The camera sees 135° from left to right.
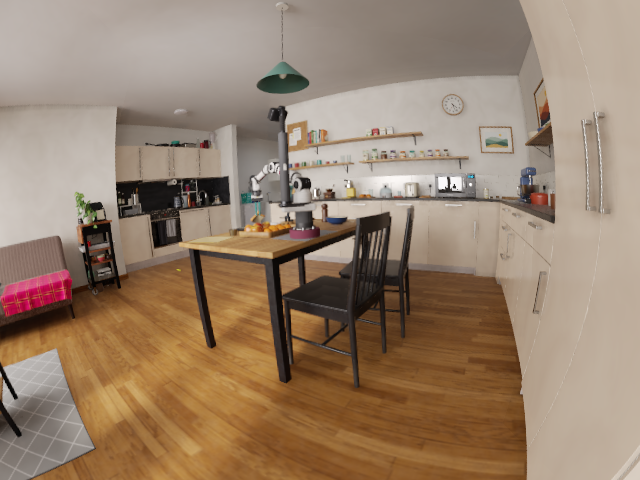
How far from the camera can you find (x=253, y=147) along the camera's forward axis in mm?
6643

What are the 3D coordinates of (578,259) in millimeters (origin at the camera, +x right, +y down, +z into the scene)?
(806, 61, 569)

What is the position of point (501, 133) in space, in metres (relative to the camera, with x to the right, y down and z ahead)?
(2.318, -1.360, 2.732)

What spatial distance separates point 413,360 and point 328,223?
3.871 ft

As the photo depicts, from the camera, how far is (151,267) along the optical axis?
12.827ft

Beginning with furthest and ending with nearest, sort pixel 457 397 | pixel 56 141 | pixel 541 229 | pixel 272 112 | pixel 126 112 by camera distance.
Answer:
pixel 126 112, pixel 56 141, pixel 272 112, pixel 457 397, pixel 541 229

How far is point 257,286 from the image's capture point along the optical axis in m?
2.956

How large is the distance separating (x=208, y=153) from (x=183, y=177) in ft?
2.636

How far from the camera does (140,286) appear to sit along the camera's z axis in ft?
9.671

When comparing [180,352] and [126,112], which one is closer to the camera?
[180,352]

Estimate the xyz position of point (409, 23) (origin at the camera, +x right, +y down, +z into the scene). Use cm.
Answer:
(81.2, -196.4, 181.0)

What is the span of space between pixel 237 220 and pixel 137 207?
2.079 metres

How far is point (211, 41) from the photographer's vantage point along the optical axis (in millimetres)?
1957

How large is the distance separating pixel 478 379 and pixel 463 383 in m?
0.098

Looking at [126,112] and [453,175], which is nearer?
[453,175]

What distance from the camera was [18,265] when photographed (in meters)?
1.655

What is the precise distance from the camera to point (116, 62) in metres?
1.786

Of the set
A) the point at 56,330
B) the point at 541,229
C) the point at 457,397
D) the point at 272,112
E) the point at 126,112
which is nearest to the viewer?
the point at 541,229

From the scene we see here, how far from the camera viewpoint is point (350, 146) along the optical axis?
3.865m

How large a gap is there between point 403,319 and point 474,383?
66.2 cm

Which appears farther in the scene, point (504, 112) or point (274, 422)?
point (504, 112)

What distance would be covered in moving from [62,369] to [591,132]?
2863mm

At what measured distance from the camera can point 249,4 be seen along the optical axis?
150.2cm
